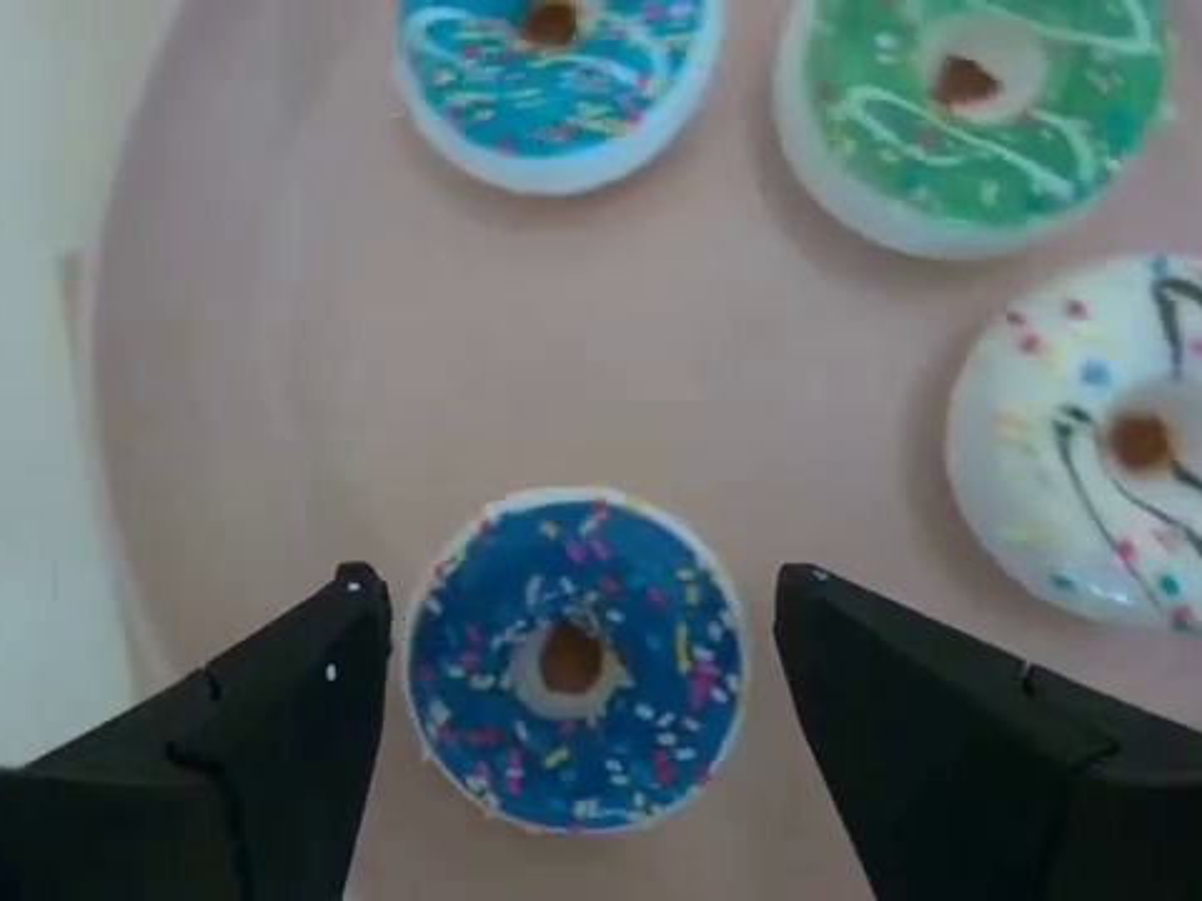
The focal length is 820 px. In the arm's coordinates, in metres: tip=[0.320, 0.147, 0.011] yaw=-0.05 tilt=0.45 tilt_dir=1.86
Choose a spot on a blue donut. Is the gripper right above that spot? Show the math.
Blue donut: pixel (574, 554)
Going straight down, the gripper lands at: (587, 594)
Gap right in the picture ≈ -0.001 m
Gap up in the picture ≈ 0.005 m
Picture right, in the arm's axes = (cos(yaw), sin(yaw)) = (cos(-0.05), sin(-0.05)) = (0.999, -0.050)
Picture up, in the arm's axes = (-sin(yaw), cos(yaw)) = (0.050, 0.999)
Move = gap right × picture right + gap up × picture up = -0.001 × (0.999, -0.050) + 0.005 × (0.050, 0.999) = (-0.001, 0.005) m
Goal = tip + move = (0.320, 0.147) + (-0.001, 0.005) = (0.319, 0.152) m
Length of the move = √((-0.001)² + 0.005²) = 0.005 m
Lined up (within 0.02 m)? 0.005 < 0.02, so yes
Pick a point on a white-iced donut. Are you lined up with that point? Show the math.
White-iced donut: pixel (1125, 441)
Going straight down, the gripper lands at: (587, 594)
Gap right in the picture ≈ 0.068 m
Gap up in the picture ≈ 0.020 m
Picture right, in the arm's axes = (cos(yaw), sin(yaw)) = (cos(-0.05), sin(-0.05)) = (0.999, -0.050)
Picture up, in the arm's axes = (-sin(yaw), cos(yaw)) = (0.050, 0.999)
Move = gap right × picture right + gap up × picture up = 0.068 × (0.999, -0.050) + 0.020 × (0.050, 0.999) = (0.069, 0.017) m
Goal = tip + move = (0.320, 0.147) + (0.069, 0.017) = (0.389, 0.164) m
Length of the move = √(0.069² + 0.017²) = 0.071 m
Lined up (within 0.02 m)? 0.071 ≥ 0.02, so no
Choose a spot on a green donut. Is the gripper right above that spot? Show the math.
Green donut: pixel (1002, 171)
Going straight down, the gripper lands at: (587, 594)
Gap right in the picture ≈ 0.055 m
Gap up in the picture ≈ 0.056 m
Picture right, in the arm's axes = (cos(yaw), sin(yaw)) = (cos(-0.05), sin(-0.05)) = (0.999, -0.050)
Picture up, in the arm's axes = (-sin(yaw), cos(yaw)) = (0.050, 0.999)
Move = gap right × picture right + gap up × picture up = 0.055 × (0.999, -0.050) + 0.056 × (0.050, 0.999) = (0.058, 0.053) m
Goal = tip + move = (0.320, 0.147) + (0.058, 0.053) = (0.378, 0.200) m
Length of the move = √(0.058² + 0.053²) = 0.079 m
Lined up (within 0.02 m)? 0.079 ≥ 0.02, so no
